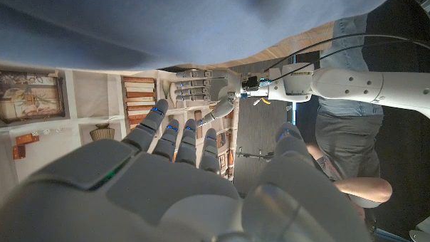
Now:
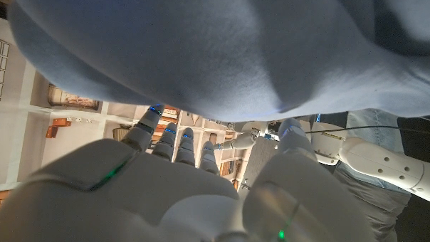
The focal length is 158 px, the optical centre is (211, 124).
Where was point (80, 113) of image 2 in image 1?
[46, 124]
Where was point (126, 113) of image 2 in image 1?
[99, 112]
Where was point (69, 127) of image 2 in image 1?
[38, 141]
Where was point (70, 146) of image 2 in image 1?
[46, 161]
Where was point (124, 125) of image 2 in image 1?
[100, 125]
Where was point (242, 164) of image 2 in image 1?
[232, 133]
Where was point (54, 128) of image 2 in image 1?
[20, 147]
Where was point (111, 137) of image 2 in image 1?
[92, 140]
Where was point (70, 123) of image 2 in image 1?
[37, 137]
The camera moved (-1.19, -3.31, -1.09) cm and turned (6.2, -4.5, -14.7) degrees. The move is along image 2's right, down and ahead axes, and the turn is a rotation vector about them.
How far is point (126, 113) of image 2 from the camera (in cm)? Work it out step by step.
Match in image 1: (99, 112)
Lens distortion: small
Corrected for the turn = (99, 112) rotated by (-6.2, 4.5, 14.7) degrees = (122, 104)
Disparity in y = 104 - 113 = -9 px, too small to triangulate
Estimated depth ≈ 61.1 cm
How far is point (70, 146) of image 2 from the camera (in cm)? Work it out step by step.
Match in image 1: (46, 161)
Lens distortion: small
Corrected for the turn = (46, 161) rotated by (-6.2, 4.5, 14.7) degrees = (62, 136)
Disparity in y = 136 - 146 = -10 px
Pixels from centre = 136 - 124 = 12 px
Depth = (focal length * move down - pixels from centre * move ahead) / disparity = (158 * (-3.31) - 12 * (-1.09)) / (-10) = (-522.98 - (-13.08)) / (-10) = -509.9 / (-10) = 51.0 cm
